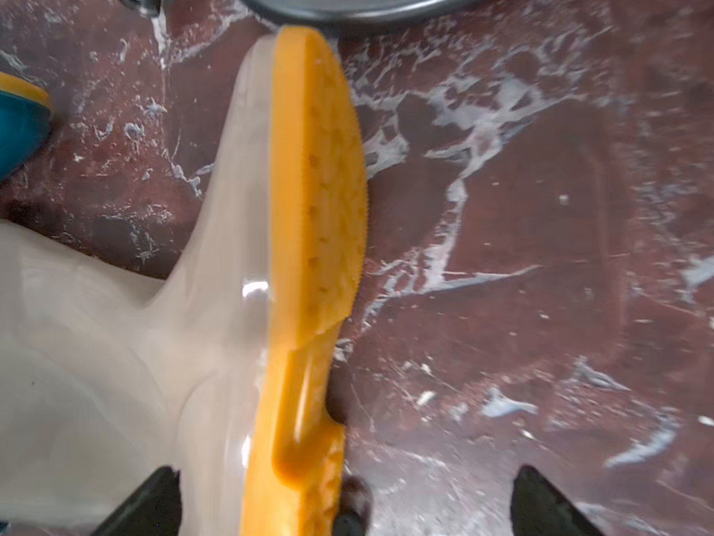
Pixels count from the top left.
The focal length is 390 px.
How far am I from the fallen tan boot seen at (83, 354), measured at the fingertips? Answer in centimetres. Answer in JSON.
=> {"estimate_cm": 20.4}
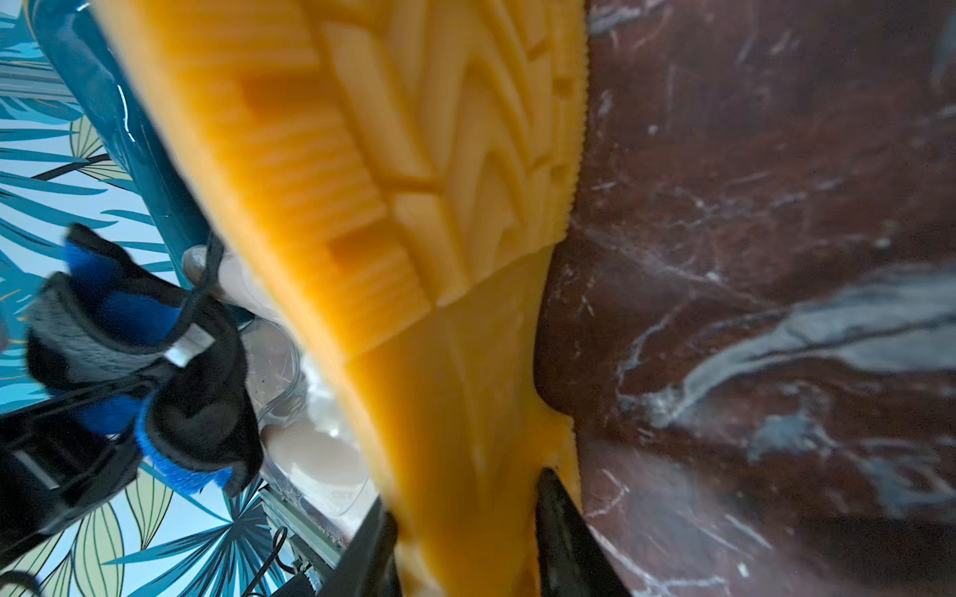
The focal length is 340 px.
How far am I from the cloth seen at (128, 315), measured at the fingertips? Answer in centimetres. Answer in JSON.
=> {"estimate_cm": 24.1}
